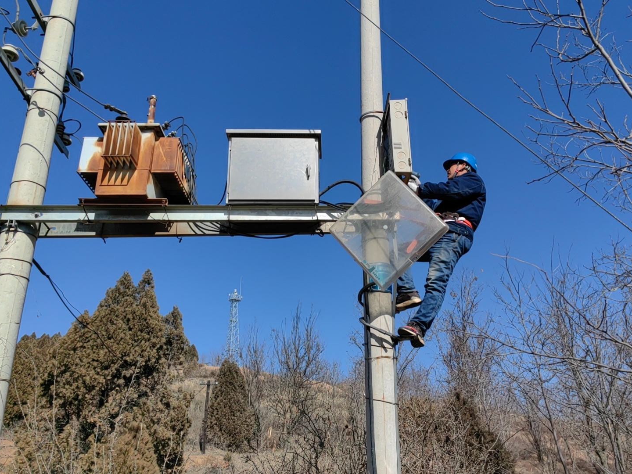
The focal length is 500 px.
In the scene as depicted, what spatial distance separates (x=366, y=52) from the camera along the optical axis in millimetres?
3835

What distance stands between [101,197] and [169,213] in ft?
1.82

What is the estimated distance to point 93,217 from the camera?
4.45m

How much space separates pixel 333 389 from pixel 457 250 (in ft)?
43.5

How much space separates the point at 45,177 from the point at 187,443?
16979 millimetres

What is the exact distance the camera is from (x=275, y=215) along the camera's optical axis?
4.29 m

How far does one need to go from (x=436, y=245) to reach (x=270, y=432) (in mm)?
16071

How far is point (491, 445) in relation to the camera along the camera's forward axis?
10.3m

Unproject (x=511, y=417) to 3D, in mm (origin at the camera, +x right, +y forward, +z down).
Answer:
(5337, 13256, 4925)

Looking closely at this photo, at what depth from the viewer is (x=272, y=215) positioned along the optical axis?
430cm

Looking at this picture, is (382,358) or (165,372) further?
(165,372)

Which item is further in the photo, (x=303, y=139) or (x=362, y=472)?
(x=362, y=472)

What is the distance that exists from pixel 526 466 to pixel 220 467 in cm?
917

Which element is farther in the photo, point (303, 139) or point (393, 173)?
point (303, 139)

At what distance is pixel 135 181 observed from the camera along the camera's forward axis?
4324 mm

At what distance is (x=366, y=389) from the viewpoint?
3102 mm

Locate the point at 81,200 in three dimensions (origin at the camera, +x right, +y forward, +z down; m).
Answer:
(-1.99, 4.43, -0.31)

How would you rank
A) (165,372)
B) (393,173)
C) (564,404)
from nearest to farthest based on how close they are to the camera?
1. (393,173)
2. (564,404)
3. (165,372)

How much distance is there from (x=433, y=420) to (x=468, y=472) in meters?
1.29

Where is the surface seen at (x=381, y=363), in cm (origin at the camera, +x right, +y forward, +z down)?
(41, 306, 78)

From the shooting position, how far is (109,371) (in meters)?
12.8

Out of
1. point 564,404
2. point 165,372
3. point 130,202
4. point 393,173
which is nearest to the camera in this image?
point 393,173

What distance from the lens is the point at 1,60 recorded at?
15.2 ft
